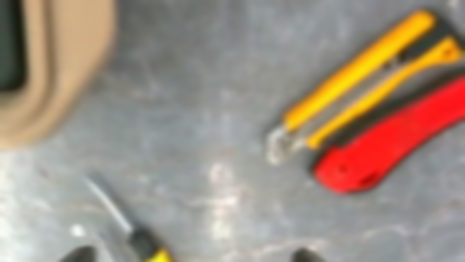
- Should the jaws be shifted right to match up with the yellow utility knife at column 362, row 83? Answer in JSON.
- {"value": true}
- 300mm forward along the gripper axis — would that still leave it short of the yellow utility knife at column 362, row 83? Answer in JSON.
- {"value": false}
